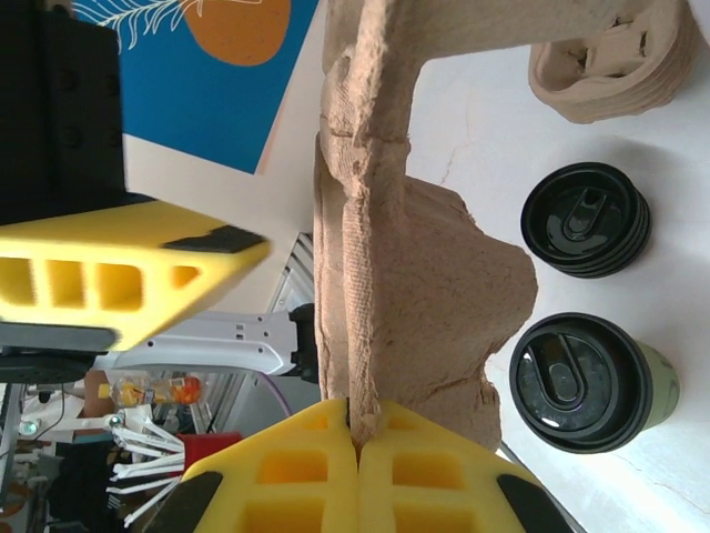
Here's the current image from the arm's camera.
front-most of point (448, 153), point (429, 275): point (429, 275)
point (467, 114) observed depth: 54.3 centimeters
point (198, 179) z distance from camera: 68.6 centimeters
